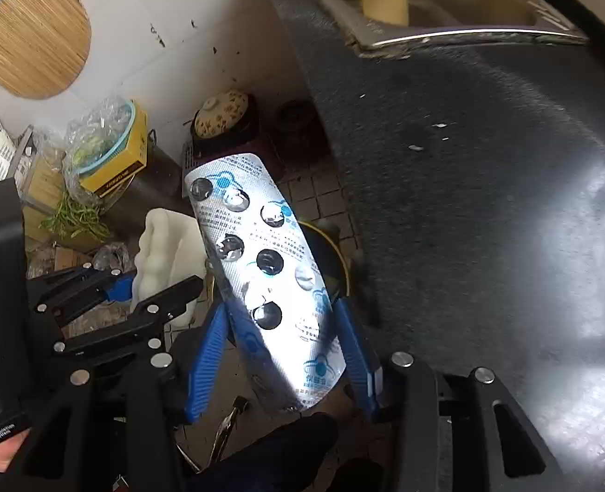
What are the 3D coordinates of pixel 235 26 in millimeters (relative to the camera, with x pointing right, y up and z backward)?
(-203, 708, -703)

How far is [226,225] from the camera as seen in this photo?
115mm

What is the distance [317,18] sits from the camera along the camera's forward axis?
0.265 metres

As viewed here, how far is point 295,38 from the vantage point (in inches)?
10.23

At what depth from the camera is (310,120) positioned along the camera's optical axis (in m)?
0.938

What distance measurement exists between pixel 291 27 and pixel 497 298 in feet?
1.134

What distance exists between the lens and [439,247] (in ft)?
0.519

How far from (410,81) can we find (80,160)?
96.0cm

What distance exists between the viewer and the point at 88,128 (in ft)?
2.244

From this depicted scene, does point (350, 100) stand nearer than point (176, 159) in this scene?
Yes

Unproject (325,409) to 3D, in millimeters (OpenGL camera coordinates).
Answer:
(77, -498, -773)

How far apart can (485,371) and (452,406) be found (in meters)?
0.015

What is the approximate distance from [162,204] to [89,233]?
314 mm

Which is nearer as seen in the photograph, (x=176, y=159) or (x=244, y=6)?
(x=244, y=6)

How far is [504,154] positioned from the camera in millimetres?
160

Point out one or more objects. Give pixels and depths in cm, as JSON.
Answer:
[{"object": "sponge", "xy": [167, 248], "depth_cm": 16.6}, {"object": "silver blister pack", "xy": [267, 266], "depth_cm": 11.3}, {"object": "bin", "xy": [327, 252], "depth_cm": 47.6}]

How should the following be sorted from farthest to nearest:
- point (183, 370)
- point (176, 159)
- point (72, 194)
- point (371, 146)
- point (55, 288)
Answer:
1. point (176, 159)
2. point (72, 194)
3. point (371, 146)
4. point (55, 288)
5. point (183, 370)

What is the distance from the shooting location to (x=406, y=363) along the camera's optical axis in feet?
0.248
